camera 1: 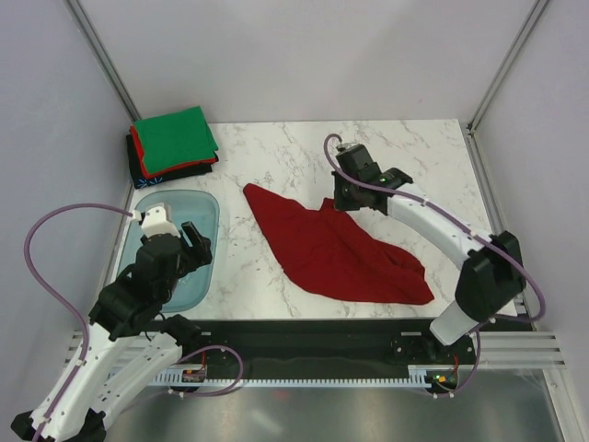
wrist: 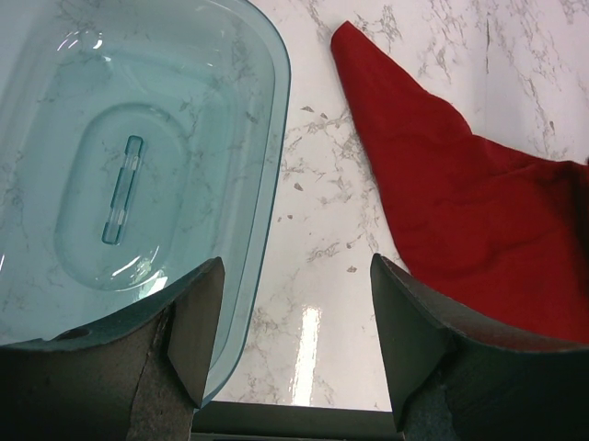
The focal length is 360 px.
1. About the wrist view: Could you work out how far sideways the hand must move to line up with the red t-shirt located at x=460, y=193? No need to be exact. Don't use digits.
eight inches to the right
